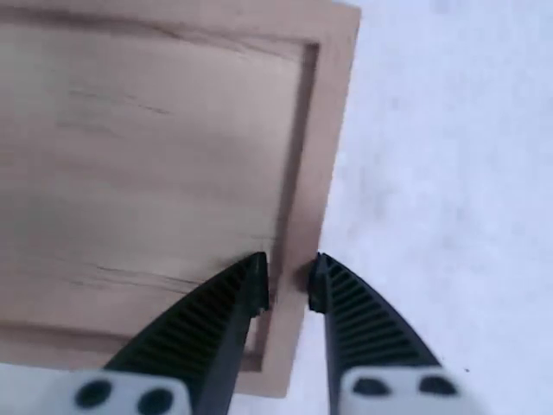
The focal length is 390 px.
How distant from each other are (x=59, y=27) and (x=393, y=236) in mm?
112

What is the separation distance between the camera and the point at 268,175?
11.6 centimetres

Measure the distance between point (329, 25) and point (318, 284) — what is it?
7.0cm

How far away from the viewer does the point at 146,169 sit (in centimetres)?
11.6

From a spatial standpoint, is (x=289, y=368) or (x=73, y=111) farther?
(x=289, y=368)

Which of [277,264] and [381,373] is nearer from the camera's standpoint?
[381,373]

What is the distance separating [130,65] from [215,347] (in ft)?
0.256

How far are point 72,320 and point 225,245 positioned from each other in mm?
60

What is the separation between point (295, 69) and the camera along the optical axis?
0.351 ft

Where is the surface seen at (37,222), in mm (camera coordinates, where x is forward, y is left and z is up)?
(121, 77, -5)

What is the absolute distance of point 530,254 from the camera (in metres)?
0.123

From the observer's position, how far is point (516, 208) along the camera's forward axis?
0.119 m

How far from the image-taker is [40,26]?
10.4 cm

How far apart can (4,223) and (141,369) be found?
76 mm

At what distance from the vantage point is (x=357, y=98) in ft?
0.364

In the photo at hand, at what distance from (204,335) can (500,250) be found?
0.093 meters

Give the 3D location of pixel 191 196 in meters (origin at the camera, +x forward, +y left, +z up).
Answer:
(0.118, 0.029, 0.003)

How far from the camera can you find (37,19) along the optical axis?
104 millimetres

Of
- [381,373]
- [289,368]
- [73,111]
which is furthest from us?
[289,368]

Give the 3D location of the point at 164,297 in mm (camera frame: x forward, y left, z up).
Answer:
(128, 40, -29)

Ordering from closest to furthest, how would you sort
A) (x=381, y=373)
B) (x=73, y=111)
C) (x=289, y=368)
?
(x=381, y=373) → (x=73, y=111) → (x=289, y=368)

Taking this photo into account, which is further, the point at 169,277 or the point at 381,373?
the point at 169,277

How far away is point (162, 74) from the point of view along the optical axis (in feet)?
0.354
